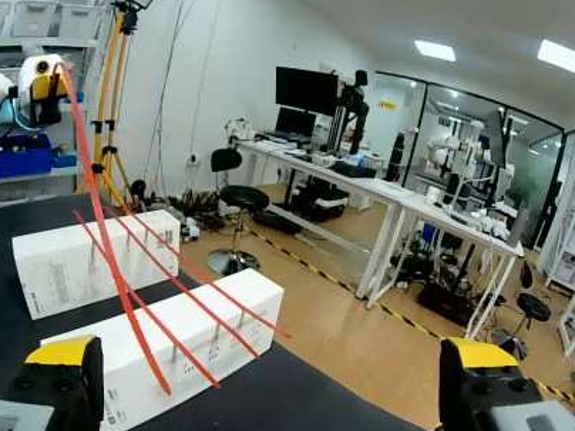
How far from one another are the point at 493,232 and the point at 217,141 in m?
2.77

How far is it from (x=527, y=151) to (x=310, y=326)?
538.6cm

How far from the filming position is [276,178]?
4.20 metres

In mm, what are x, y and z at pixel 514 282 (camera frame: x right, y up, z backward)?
(2732, -799, -2772)

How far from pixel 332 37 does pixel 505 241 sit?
406.9 centimetres

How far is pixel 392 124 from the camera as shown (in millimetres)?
5489

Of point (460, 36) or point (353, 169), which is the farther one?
point (460, 36)

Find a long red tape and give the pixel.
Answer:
(117, 278)

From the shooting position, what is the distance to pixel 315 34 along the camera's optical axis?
3759mm

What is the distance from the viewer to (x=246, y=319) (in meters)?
0.32

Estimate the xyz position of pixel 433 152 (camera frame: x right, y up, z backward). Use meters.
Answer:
(1.607, 0.680, -2.971)

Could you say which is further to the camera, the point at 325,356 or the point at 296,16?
the point at 296,16

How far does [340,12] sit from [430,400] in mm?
4326

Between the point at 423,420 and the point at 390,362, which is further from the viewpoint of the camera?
the point at 390,362

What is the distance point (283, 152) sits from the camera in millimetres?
2241

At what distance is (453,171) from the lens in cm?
254.4

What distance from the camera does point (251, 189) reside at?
6.579ft

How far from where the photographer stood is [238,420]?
0.28 m
